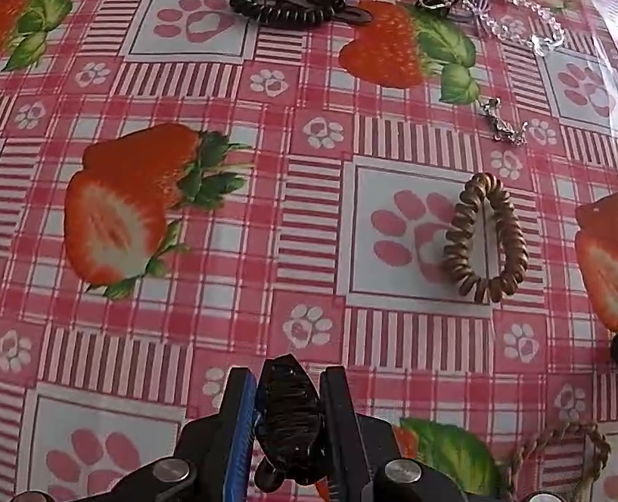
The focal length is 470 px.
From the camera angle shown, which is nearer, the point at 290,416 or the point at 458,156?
the point at 290,416

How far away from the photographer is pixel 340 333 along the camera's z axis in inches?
7.49

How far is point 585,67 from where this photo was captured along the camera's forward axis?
0.27 metres

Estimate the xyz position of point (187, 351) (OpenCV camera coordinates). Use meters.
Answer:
(-0.049, 0.040, 0.181)

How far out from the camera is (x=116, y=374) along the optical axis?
0.571 ft

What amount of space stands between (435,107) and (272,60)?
91 mm

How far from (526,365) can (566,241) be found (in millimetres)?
72

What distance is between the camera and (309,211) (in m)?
0.21

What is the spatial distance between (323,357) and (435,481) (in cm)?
11.2

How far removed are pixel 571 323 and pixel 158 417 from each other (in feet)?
0.64

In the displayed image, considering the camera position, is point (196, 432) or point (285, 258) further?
point (285, 258)

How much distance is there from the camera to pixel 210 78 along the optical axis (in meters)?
0.23

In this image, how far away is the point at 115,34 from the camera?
0.24 meters

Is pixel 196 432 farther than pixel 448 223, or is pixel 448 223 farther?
pixel 448 223

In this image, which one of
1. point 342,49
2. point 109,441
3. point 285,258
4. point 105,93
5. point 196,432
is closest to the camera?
point 196,432

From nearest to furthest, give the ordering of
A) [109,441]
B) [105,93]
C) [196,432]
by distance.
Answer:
[196,432] < [109,441] < [105,93]

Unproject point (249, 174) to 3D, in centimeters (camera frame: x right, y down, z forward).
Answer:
(-2.7, -3.5, 21.1)

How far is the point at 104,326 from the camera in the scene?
0.18m

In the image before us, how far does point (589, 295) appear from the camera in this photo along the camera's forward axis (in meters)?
0.21

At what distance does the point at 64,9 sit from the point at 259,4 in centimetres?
12.9

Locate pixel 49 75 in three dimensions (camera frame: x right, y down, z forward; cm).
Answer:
(-14.6, -10.1, 22.3)

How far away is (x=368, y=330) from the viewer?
0.629 feet

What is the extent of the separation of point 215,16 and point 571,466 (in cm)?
30.5
